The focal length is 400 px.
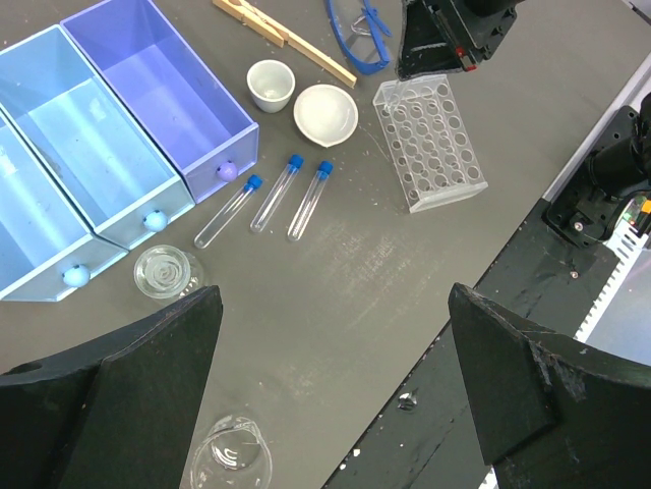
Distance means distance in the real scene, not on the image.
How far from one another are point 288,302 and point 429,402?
0.168 metres

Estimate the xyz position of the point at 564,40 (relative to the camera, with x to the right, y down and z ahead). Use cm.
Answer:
(29.8, -26.1, 50.2)

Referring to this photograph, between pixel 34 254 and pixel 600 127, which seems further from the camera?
pixel 600 127

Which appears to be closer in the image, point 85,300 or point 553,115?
point 85,300

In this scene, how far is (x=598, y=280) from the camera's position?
0.437m

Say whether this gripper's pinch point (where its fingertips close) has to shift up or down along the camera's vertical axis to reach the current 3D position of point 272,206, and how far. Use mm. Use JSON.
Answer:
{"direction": "up", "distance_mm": 58}

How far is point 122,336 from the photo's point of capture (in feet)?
0.311

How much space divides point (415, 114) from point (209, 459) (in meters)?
0.401

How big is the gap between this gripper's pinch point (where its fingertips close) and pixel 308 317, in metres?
0.238

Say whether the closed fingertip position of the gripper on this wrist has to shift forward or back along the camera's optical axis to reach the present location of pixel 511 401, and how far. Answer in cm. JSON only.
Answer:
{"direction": "back", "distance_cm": 5.3}

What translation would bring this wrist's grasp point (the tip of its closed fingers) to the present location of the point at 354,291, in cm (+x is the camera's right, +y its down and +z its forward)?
(2.2, 2.7, 24.4)

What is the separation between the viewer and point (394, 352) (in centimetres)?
38.8

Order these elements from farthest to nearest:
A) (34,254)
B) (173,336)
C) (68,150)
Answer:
1. (68,150)
2. (34,254)
3. (173,336)

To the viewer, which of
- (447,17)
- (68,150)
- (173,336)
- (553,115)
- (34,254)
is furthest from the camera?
(553,115)

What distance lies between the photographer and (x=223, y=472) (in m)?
0.342

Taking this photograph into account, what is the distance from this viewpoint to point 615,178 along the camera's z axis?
422mm

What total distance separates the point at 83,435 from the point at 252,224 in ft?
1.057

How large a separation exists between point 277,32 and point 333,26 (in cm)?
6.7

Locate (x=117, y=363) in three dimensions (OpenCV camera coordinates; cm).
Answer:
(-4.4, 2.4, 8.0)

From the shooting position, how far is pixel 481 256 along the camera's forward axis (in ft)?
1.389

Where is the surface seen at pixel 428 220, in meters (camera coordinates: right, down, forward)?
(0.104, -0.026, 0.422)

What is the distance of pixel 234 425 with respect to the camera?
0.351m

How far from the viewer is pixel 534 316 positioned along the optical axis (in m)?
0.416

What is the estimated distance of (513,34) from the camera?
490 millimetres

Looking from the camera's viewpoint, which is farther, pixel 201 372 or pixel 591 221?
pixel 591 221

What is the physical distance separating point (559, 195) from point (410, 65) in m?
0.238

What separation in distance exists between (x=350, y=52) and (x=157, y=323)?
1.348ft
